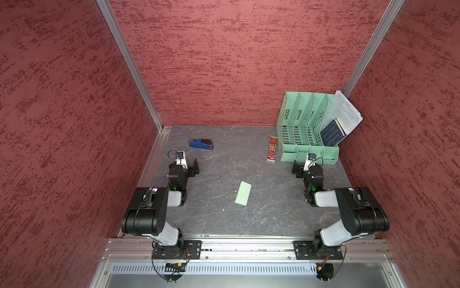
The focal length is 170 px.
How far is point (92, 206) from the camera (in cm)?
68.0
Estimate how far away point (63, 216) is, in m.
0.570
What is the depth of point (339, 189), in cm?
51.7
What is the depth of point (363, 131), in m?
0.918
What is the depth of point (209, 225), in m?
0.822
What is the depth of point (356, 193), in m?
0.535
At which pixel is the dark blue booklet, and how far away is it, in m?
(332, 134), 1.018 m
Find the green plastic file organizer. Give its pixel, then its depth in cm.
(300, 123), 122.1 cm
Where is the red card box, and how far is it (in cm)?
(271, 154), 106.8 cm
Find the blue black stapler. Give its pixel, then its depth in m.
(200, 143), 1.086 m
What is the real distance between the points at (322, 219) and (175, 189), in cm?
70.7
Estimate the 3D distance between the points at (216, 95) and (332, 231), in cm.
88.1
